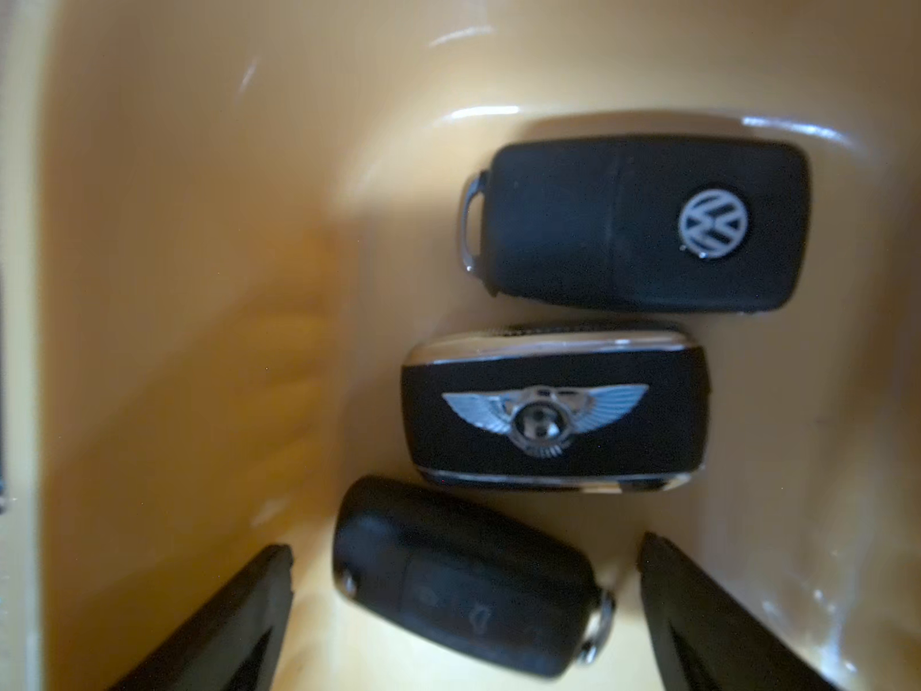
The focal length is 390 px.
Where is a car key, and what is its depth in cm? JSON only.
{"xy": [463, 588], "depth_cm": 9.1}
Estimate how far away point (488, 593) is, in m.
0.09
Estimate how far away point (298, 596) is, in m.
0.10
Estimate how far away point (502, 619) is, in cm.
9.0
